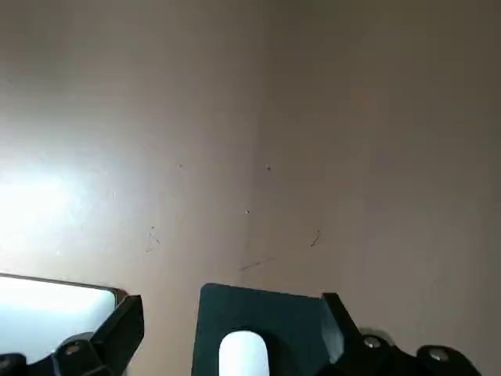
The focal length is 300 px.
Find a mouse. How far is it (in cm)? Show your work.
Pixel: (245, 348)
Edges: (218, 353), (267, 353)
Span in pixels = 267 - 218 = 49 px
True span ≈ 5.6 cm
Distance = focal length · true span / span in pixels = 300 · 5.6 / 49 = 34.3 cm
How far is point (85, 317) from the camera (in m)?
0.36
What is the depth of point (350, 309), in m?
0.35
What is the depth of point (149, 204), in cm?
36.0
